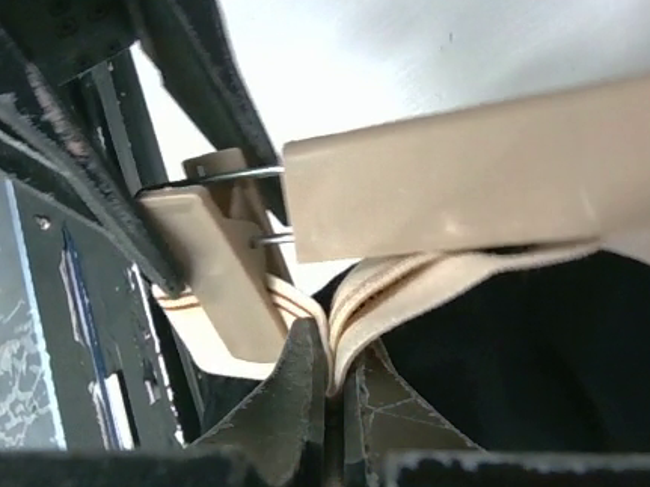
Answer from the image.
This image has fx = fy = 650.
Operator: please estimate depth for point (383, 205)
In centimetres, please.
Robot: 13.7 centimetres
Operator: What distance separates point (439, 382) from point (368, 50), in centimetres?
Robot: 16.8 centimetres
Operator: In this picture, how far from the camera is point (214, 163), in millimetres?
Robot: 166 millimetres
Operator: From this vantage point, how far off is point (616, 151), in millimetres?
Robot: 115 millimetres
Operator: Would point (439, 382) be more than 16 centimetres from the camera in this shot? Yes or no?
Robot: Yes
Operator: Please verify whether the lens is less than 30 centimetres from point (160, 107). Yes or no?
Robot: No
